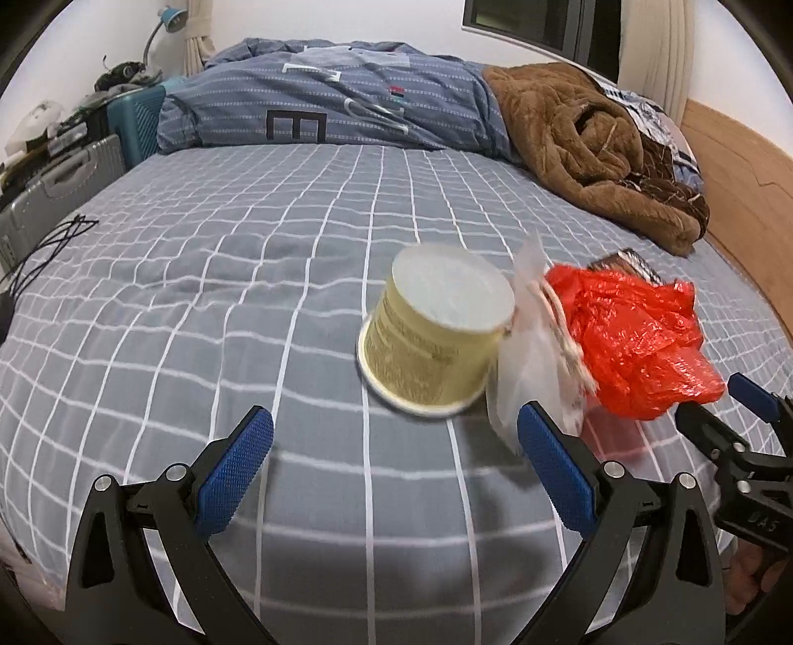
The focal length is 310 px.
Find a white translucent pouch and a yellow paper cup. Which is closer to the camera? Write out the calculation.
White translucent pouch: at (538, 366), depth ≈ 11.5 cm
Yellow paper cup: at (427, 346), depth ≈ 13.8 cm
Depths: 11.5 < 13.8
Closer to the camera: white translucent pouch
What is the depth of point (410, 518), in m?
0.122
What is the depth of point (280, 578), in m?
0.090
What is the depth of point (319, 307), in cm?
21.5
